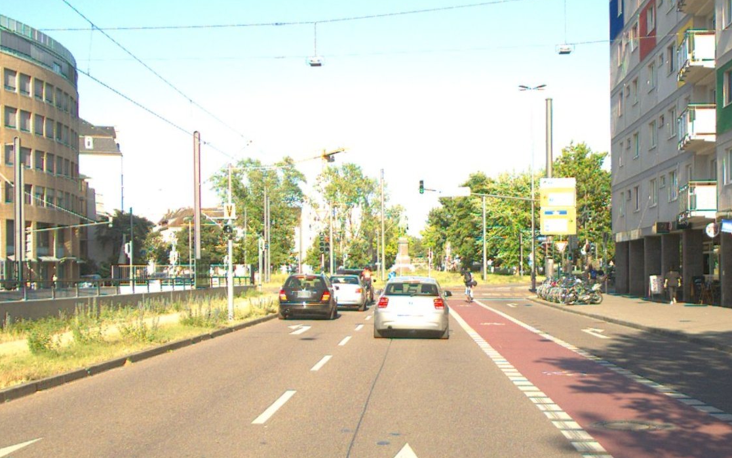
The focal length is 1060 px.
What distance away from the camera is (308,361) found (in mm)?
18476

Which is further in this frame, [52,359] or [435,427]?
[52,359]

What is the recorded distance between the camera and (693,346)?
23.0 meters

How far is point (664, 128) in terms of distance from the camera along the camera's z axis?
5001 cm

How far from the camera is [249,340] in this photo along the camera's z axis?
2397 cm

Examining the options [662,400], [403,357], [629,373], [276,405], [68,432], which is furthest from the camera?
[403,357]

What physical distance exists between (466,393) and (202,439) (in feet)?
16.1

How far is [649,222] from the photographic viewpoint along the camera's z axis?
53819mm

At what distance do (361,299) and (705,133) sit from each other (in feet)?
48.7

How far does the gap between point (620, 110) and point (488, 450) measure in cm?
5561

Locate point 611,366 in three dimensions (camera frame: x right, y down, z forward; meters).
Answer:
(4.24, 2.27, 18.03)

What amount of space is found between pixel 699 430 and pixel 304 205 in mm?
50153

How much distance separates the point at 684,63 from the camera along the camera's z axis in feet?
138

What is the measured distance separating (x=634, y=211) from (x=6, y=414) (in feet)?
165

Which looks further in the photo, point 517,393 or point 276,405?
point 517,393

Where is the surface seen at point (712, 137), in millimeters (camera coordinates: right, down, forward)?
(14361, -3616, 43039)

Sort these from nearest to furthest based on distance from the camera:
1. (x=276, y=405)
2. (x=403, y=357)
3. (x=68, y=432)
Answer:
(x=68, y=432) → (x=276, y=405) → (x=403, y=357)

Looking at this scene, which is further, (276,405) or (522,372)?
(522,372)

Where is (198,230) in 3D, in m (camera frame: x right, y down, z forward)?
(-7.43, 0.08, 47.93)

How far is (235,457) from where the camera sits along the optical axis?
28.4ft

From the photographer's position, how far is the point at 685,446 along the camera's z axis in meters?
9.30

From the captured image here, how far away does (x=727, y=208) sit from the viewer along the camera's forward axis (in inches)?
1539

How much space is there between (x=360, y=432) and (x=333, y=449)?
935 mm
